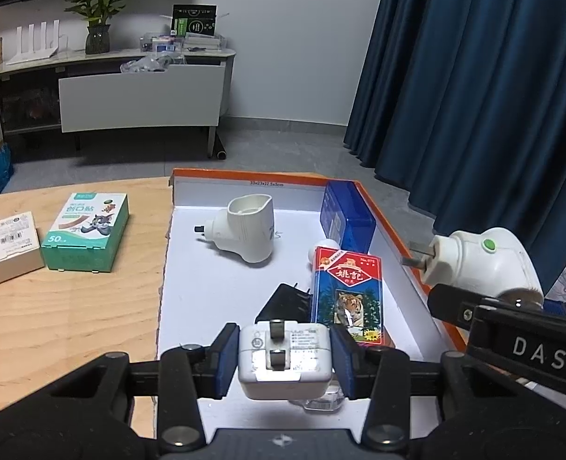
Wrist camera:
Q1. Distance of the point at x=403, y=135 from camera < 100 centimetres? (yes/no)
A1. no

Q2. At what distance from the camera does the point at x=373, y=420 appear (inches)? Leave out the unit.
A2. 2.5

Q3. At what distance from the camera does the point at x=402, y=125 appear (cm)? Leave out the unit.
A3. 136.6

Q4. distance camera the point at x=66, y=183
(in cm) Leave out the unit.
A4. 108.8

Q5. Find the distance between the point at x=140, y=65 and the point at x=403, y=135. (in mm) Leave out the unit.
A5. 1074

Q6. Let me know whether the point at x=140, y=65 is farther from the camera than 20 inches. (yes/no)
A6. yes

